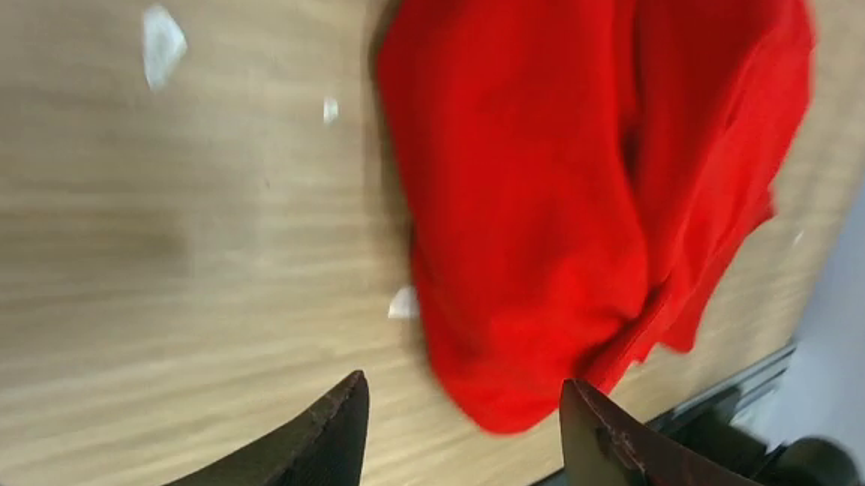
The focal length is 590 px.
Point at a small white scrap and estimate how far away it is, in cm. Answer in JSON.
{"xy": [165, 42], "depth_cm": 13.3}
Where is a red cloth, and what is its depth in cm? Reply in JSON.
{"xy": [594, 104], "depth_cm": 18.1}
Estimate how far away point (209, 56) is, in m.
0.14
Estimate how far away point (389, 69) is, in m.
0.17
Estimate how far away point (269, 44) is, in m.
0.15
